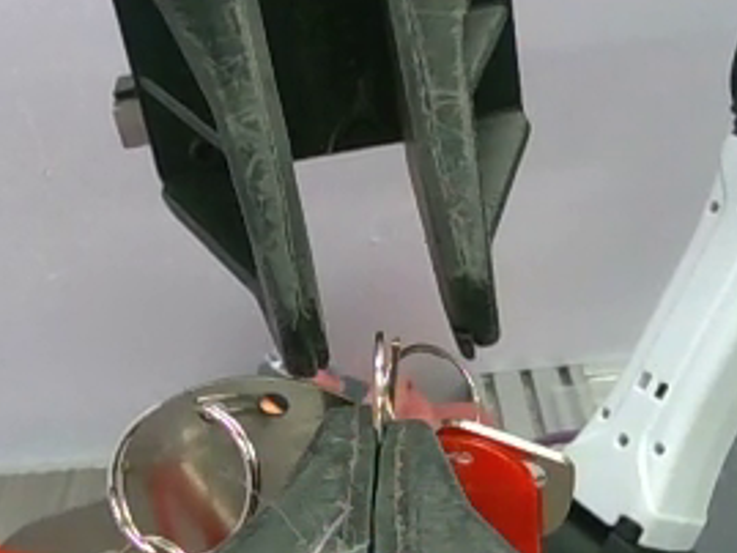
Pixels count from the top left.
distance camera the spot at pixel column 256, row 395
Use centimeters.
Depth: 14.5 centimeters.
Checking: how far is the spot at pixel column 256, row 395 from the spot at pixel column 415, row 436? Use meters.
It's about 0.026 meters.
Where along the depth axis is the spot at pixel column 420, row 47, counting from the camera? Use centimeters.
I'd say 15.7 centimeters.
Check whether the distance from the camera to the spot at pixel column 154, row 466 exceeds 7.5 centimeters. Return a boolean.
true
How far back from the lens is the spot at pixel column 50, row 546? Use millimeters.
Depth: 168 millimeters.
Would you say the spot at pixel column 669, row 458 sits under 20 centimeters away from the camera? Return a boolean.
false
